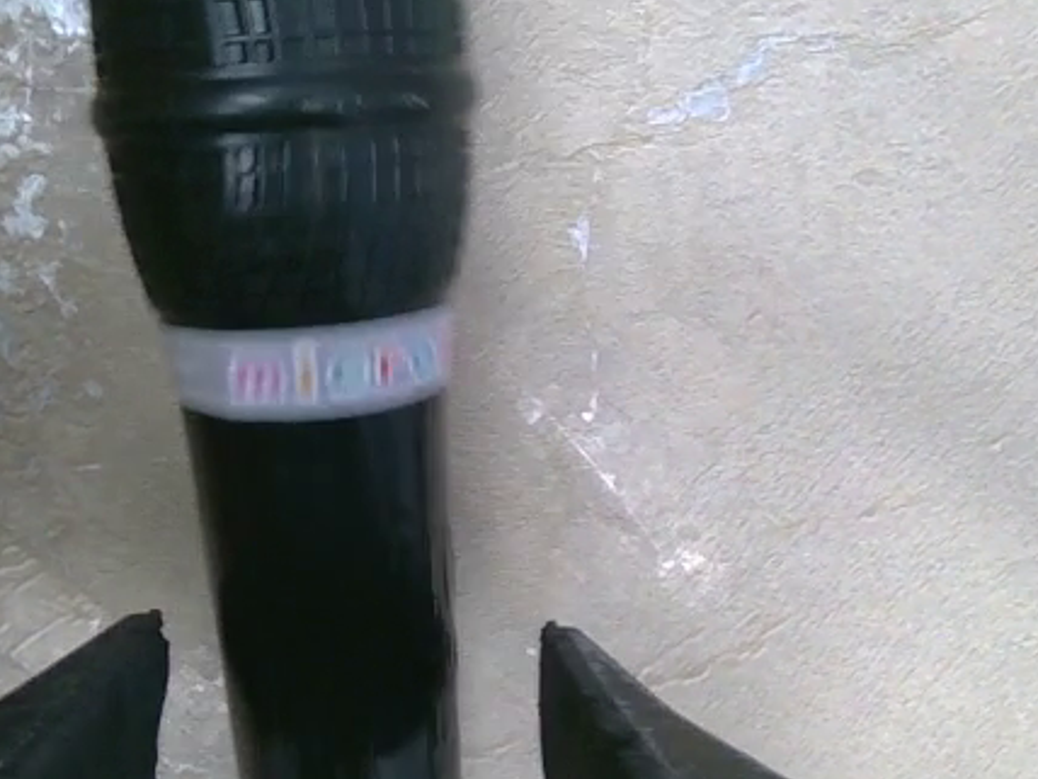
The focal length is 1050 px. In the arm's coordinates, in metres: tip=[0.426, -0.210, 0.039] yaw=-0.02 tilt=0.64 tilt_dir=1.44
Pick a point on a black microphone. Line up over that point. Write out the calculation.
Black microphone: pixel (282, 105)
Spot straight below the gripper: (352, 643)
Error right in the picture ≈ -0.008 m
Error up in the picture ≈ 0.070 m
Picture right, in the arm's axes = (cos(yaw), sin(yaw)) = (cos(-0.02), sin(-0.02)) = (1.000, -0.020)
Picture up, in the arm's axes = (-sin(yaw), cos(yaw)) = (0.020, 1.000)
Move = error right * picture right + error up * picture up = -0.008 * (1.000, -0.020) + 0.070 * (0.020, 1.000) = (-0.007, 0.070) m
Goal = tip + move = (0.426, -0.210) + (-0.007, 0.070) = (0.419, -0.140) m
Distance to move = sqrt((-0.007)^2 + 0.070^2) = 0.070 m
Lined up already (within 0.02 m)? 0.070 >= 0.02, so no
